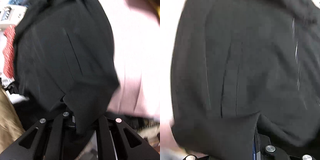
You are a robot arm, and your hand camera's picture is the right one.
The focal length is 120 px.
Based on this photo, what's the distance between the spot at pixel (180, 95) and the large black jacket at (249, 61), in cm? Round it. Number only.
14

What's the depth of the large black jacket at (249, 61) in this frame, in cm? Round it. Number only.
24

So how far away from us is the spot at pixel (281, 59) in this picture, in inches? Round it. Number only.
10

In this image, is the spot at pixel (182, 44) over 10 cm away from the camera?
Yep.

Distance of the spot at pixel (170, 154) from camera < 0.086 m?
Nope.

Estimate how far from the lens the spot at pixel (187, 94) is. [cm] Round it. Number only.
18

